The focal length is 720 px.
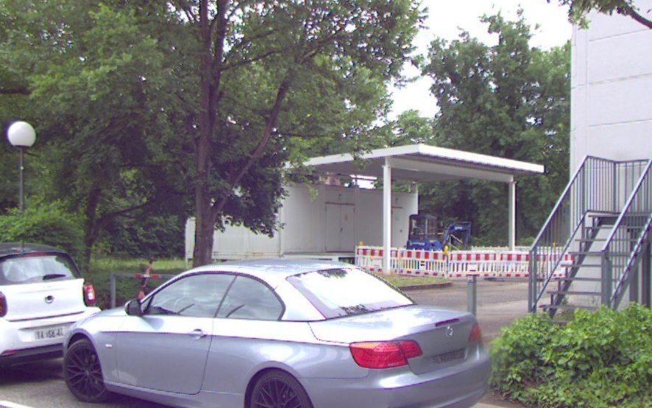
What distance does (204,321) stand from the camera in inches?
233

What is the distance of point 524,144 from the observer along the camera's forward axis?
3911 cm

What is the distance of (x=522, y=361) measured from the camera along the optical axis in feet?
23.8

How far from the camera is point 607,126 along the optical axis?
13.4m

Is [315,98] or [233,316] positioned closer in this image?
[233,316]

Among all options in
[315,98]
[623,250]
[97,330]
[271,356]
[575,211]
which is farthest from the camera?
[315,98]

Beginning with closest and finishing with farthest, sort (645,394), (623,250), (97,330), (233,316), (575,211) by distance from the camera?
(233,316)
(645,394)
(97,330)
(623,250)
(575,211)

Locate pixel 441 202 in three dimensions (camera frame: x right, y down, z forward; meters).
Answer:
(7.61, -0.09, 48.98)

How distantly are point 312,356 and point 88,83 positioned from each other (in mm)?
8494

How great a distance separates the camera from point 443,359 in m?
5.41

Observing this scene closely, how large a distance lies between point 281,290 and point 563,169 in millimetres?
9674

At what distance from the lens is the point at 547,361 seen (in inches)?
281

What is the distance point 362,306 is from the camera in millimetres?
5450

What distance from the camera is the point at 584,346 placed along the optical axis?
6.94 meters

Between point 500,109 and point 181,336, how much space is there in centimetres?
3853

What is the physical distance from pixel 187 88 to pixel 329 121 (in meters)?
3.97

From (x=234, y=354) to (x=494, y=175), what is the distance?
1415 inches

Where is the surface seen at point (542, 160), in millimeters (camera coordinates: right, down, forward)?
(11972, -2227, 41263)

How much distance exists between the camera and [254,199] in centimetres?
1954

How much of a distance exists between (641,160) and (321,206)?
901 inches

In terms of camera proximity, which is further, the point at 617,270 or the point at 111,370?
the point at 617,270

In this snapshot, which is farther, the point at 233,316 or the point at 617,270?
the point at 617,270

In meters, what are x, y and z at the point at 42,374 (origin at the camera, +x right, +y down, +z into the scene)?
(-3.32, 1.91, 8.17)
